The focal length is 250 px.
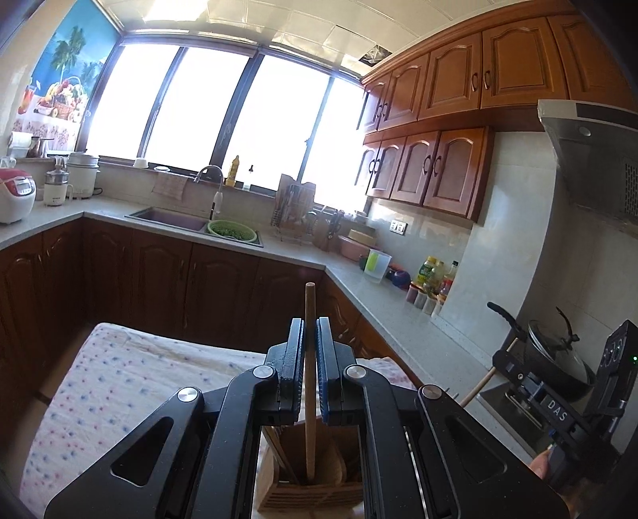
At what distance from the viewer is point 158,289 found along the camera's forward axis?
3.802ft

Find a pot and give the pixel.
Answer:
(558, 355)

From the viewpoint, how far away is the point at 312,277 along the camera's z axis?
1359mm

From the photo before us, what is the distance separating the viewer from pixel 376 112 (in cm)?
142.3

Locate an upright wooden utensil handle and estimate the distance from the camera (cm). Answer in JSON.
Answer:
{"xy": [310, 383], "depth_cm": 11.0}

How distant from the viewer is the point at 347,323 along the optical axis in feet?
3.340

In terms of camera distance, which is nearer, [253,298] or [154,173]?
[253,298]

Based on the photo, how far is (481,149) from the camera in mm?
751

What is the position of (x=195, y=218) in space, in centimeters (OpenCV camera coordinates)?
(-73.4, -28.9, 149.0)

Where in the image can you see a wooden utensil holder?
(311, 497)

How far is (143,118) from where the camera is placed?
4.617ft

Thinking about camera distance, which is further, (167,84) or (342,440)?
(167,84)

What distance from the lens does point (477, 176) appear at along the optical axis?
77.6cm

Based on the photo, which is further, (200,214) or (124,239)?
(200,214)

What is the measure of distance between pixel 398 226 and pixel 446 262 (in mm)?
568

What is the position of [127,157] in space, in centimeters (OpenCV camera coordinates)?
(-145.4, -84.6, 146.9)

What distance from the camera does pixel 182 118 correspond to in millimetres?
1524

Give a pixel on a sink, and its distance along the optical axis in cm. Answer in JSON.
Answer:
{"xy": [172, 218], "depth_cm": 143.3}

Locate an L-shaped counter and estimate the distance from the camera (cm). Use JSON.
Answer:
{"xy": [399, 315], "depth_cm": 92.1}

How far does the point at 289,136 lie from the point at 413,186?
1.113 meters

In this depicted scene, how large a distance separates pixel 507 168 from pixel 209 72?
2.112 metres

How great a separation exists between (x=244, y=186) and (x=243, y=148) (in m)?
0.335

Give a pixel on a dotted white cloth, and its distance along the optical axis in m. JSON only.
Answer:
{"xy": [120, 391], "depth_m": 0.287}
